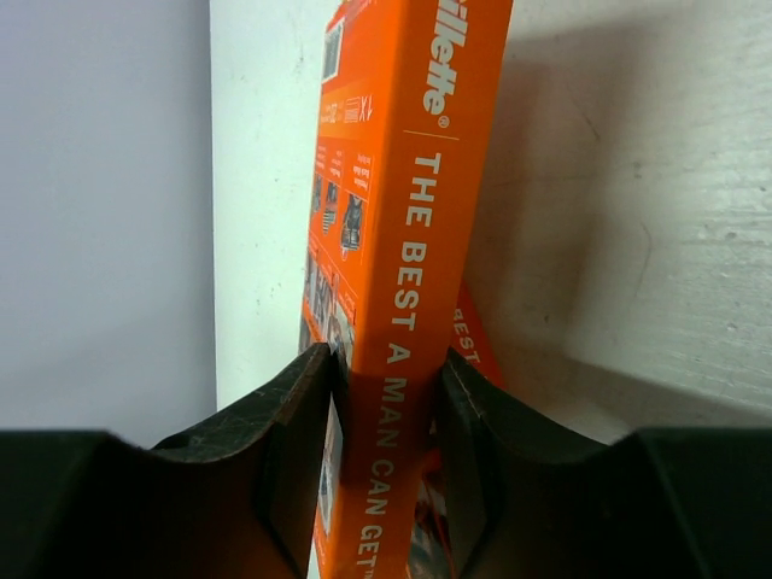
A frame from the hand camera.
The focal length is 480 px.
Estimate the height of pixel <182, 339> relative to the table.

about 32 millimeters

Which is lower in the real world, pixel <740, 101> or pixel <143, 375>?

pixel <740, 101>

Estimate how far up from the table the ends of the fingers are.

about 51 millimeters

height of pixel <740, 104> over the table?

about 0 millimeters

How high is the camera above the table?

about 126 millimeters

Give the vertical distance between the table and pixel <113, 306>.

about 110 millimeters

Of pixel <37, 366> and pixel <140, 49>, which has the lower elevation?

pixel <140, 49>

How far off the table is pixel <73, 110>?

about 140 millimeters

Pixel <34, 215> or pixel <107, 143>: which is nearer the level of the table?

pixel <107, 143>

